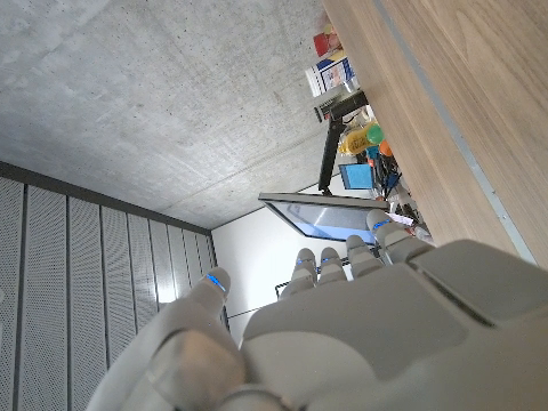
Input: Please verify whether the lens is less than 98mm from the spot at [517, 220].
Output: no
Input: Is the spot at [521, 235] further back in the scene than the spot at [35, 47]?
Output: no
Input: Camera distance of the spot at [166, 123]? Reply in plain English.
Output: The depth of the spot at [166, 123] is 1304mm.
Input: Give the depth of the spot at [103, 117] relative to the camera. Reply in plain English.
Output: In this image, the depth of the spot at [103, 117] is roughly 1155mm.
